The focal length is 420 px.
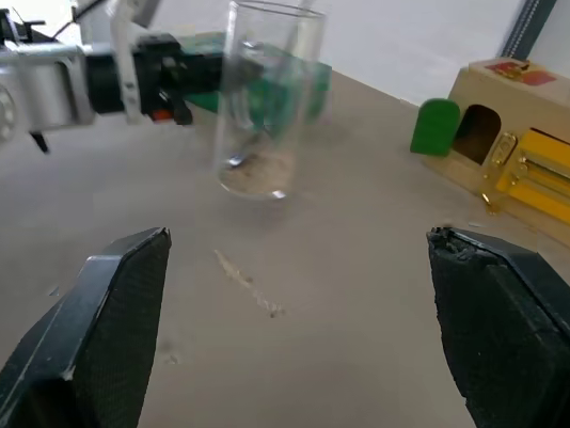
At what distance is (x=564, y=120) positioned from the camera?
43.3cm

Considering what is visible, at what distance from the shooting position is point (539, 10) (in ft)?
2.438

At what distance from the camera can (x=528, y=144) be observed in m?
0.453

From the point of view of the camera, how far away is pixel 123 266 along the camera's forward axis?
0.073m

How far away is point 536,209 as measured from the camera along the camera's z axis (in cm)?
47.2

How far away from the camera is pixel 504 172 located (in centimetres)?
47.2

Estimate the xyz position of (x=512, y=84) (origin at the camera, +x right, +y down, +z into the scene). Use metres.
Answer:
(0.243, -0.138, 0.461)

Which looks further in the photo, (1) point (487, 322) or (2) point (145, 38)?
(2) point (145, 38)

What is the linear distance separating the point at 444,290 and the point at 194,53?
339 mm

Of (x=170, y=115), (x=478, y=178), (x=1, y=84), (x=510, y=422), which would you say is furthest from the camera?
(x=478, y=178)

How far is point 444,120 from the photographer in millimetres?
503

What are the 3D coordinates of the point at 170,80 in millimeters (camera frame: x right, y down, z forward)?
(-101, -118, 365)

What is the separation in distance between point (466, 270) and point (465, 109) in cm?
47.2

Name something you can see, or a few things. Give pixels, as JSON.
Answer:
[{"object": "glass mug", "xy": [262, 98]}]

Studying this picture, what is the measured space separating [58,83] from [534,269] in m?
0.360

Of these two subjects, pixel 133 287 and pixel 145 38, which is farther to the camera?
pixel 145 38

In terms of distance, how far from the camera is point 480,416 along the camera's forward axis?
78 millimetres
